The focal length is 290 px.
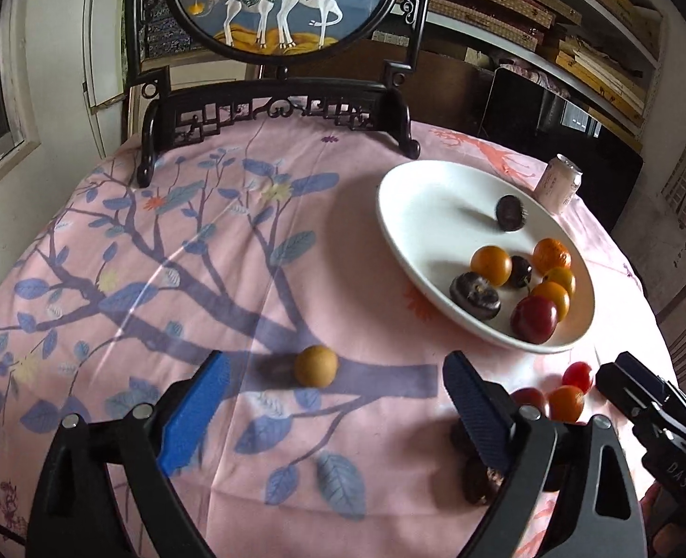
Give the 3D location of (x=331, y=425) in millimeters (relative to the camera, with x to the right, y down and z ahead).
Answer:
(-6, 84, 151)

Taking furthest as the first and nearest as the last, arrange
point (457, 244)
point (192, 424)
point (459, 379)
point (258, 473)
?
1. point (457, 244)
2. point (258, 473)
3. point (459, 379)
4. point (192, 424)

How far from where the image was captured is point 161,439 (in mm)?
60

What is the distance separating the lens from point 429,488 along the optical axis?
13.1cm

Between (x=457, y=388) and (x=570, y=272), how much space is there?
8.43 inches

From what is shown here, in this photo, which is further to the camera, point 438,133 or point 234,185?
point 438,133

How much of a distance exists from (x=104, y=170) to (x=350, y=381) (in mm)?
412

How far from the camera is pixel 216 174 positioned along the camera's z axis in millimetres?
295

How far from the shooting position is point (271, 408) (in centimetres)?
15.2

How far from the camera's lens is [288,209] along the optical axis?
0.862 feet

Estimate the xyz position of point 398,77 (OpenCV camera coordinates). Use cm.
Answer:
(8.9, -31.1, 36.1)

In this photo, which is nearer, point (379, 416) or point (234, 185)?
point (379, 416)

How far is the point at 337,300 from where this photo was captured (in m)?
0.21

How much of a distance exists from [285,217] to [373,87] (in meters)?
0.27

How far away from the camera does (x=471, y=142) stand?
1.646 ft

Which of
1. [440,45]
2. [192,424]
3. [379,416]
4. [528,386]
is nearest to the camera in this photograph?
[192,424]

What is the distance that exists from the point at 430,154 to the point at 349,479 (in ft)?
1.45

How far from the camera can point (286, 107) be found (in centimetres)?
35.5

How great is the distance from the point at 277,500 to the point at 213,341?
0.354 ft

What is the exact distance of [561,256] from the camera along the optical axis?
0.23 metres

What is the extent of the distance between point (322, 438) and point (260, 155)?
1.047 ft

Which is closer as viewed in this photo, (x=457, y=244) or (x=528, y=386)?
(x=528, y=386)

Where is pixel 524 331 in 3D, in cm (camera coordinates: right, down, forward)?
(13.4, 3.9, 18.0)
